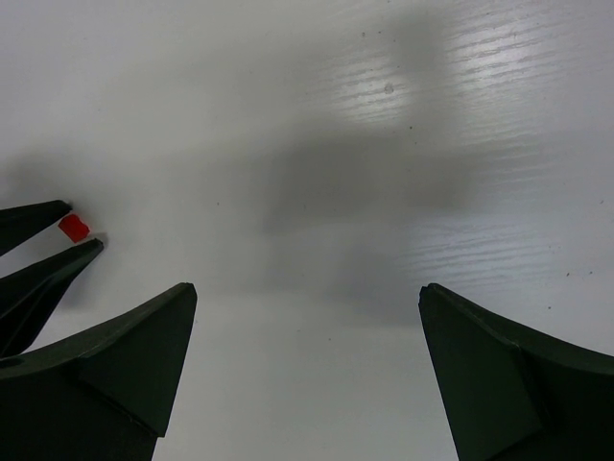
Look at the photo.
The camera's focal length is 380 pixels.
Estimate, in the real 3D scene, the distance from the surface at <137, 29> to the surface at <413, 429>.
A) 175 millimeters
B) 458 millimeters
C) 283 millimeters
C) 283 millimeters
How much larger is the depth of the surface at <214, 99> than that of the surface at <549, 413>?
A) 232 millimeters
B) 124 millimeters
B) 124 millimeters
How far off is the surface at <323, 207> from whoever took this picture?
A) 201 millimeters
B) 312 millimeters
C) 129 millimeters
A) 201 millimeters
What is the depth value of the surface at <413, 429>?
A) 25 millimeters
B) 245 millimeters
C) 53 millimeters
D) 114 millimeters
B) 245 millimeters
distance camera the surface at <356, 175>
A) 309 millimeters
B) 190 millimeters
B) 190 millimeters
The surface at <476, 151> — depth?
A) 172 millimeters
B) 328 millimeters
A) 172 millimeters
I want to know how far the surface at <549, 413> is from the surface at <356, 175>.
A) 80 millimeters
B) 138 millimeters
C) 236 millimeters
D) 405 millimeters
B) 138 millimeters
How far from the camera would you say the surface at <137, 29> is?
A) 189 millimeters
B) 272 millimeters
A) 189 millimeters
